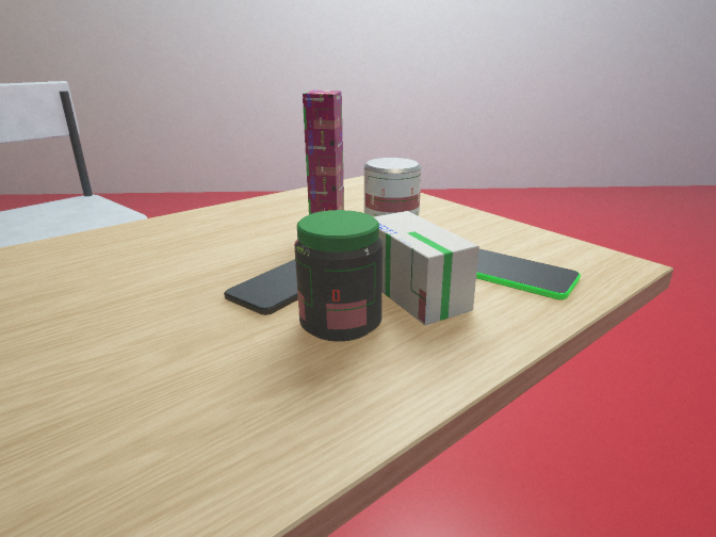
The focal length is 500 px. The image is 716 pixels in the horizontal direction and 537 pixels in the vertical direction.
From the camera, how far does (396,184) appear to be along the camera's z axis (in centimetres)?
61.8

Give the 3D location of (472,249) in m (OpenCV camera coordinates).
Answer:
(0.111, -0.018, 0.480)

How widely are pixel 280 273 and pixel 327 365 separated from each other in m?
0.183

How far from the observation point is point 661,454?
50.60 inches

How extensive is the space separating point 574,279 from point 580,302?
0.131 feet

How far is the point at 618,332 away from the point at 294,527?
1850mm

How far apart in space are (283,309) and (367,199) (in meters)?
0.201

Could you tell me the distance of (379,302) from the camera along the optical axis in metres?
0.470

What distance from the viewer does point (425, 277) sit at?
46.7 cm

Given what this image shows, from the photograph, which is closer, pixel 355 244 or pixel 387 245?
pixel 355 244

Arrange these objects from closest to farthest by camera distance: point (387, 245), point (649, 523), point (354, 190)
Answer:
point (387, 245)
point (354, 190)
point (649, 523)

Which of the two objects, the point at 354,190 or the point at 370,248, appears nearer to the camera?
the point at 370,248

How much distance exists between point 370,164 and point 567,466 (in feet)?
3.393

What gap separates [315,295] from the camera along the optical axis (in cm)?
44.4

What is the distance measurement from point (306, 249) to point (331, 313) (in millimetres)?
61

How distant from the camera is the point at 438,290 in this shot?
47.8cm

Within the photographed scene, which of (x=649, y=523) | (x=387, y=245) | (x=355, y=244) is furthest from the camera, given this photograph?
(x=649, y=523)

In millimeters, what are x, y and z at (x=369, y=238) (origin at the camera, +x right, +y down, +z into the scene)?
(10, -26, 433)

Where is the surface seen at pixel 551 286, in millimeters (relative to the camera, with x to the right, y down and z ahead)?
(214, 19, 544)

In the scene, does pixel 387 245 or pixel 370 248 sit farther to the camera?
pixel 387 245

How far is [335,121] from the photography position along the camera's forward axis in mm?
631

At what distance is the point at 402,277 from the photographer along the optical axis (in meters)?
0.506

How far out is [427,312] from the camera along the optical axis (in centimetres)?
48.2
